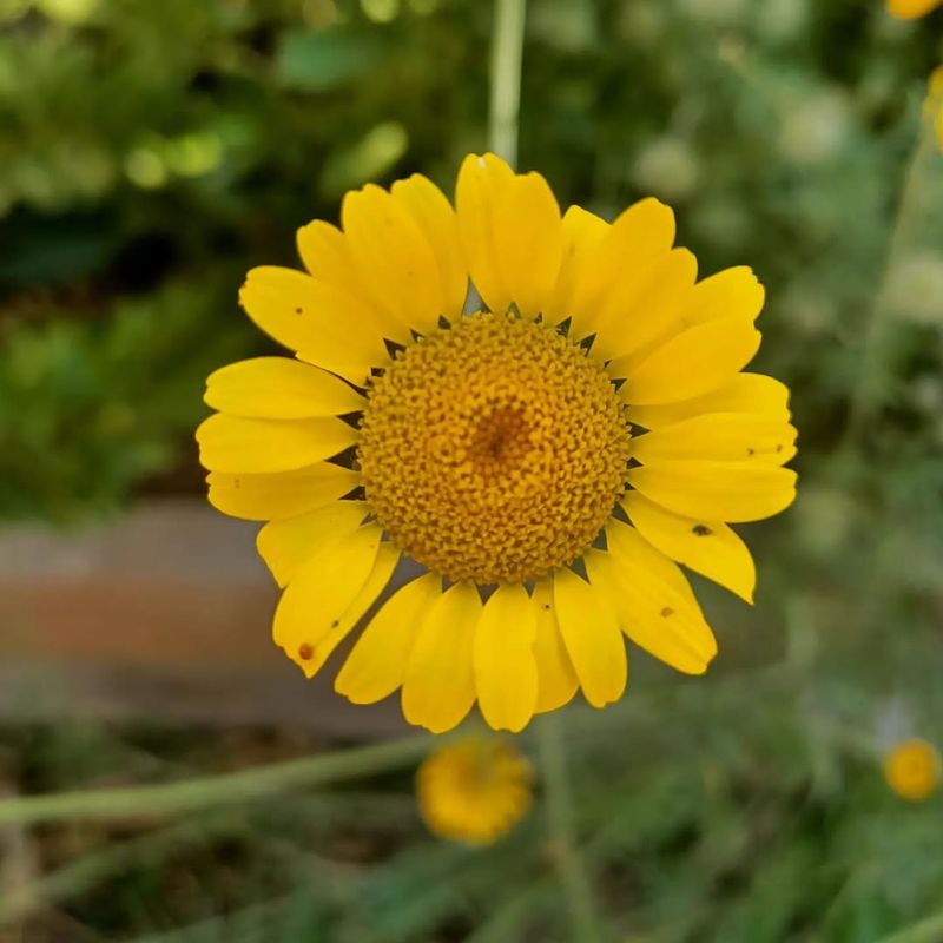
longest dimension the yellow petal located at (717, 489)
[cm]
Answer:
1
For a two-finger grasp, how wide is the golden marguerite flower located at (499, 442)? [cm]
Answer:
4
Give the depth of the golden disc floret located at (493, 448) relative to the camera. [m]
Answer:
0.12
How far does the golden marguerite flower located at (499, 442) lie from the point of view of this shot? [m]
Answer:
0.12
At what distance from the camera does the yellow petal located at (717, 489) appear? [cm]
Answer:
11
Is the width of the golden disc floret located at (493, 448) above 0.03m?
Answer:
No
